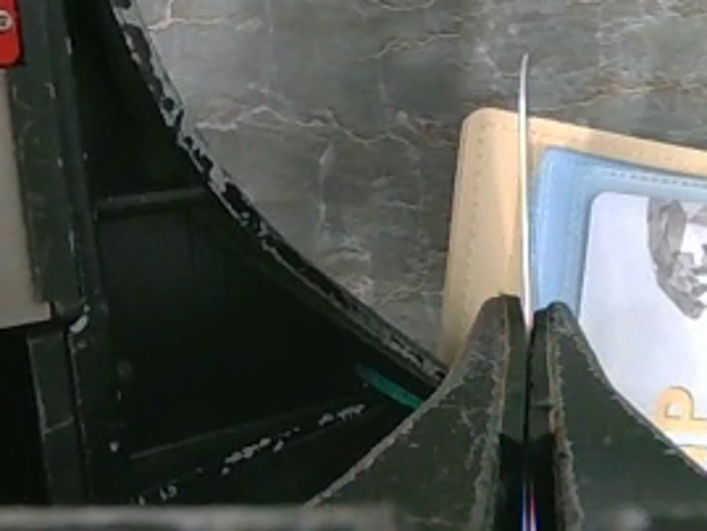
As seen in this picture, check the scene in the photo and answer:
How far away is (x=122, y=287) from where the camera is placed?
0.149m

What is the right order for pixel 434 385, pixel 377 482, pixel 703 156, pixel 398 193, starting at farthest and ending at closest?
pixel 398 193 > pixel 703 156 > pixel 434 385 > pixel 377 482

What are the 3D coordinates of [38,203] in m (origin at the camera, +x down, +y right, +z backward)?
(-0.008, -0.037, -0.130)

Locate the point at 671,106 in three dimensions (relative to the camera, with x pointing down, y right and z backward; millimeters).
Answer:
(-35, 70, -220)

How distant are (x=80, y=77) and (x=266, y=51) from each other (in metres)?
0.109

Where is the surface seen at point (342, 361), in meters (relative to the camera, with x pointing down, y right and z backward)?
(0.015, -0.001, -0.171)

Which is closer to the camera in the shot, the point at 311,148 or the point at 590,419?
the point at 590,419

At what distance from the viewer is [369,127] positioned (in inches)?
9.53

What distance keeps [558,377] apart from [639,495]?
0.106 feet

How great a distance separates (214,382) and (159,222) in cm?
2.5

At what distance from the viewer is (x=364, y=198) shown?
24.2 centimetres

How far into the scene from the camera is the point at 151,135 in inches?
5.81

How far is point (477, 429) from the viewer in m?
0.098

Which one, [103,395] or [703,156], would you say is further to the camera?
[703,156]

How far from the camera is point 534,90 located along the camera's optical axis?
230 millimetres

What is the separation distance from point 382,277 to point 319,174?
2.9 cm

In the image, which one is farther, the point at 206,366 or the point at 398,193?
the point at 398,193

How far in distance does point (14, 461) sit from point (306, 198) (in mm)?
121

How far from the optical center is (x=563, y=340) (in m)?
0.126

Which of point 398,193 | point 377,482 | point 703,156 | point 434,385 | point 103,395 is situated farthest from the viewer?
point 398,193

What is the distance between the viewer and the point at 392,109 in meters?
0.241

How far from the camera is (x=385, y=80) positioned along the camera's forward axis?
24.1cm

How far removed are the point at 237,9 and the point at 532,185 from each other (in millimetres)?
96
